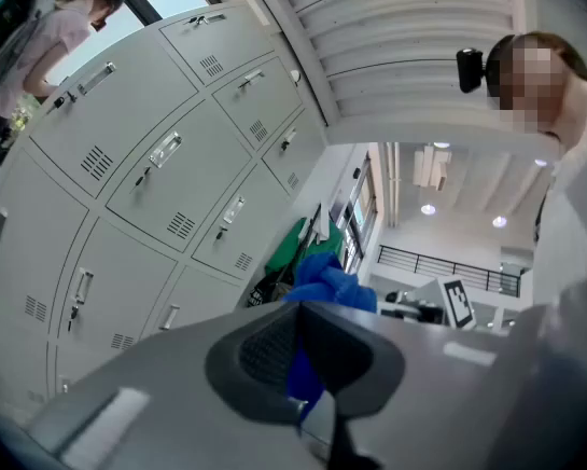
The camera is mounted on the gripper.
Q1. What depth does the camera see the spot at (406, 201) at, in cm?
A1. 483.5 cm

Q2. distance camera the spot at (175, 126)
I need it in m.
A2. 0.337 m

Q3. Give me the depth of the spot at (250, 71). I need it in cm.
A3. 43.1 cm

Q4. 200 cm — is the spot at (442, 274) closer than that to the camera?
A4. no

